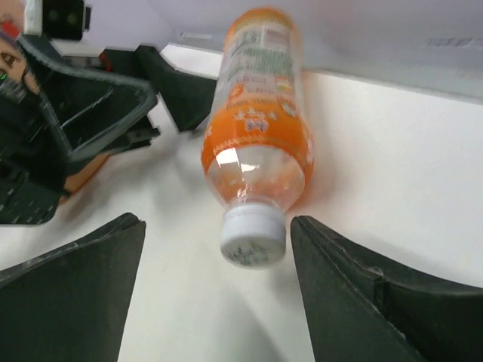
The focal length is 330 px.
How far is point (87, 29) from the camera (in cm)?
31.2
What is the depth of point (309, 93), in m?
0.254
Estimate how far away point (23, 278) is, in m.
0.072
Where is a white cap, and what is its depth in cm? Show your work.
Location: (253, 228)
Endpoints: (222, 235), (285, 235)
Size in the image = 285 - 222 = 63 px
Actual size: about 2.6 cm
Depth = focal length * actual size / size in the image = 330 * 2.6 / 63 = 13.6 cm
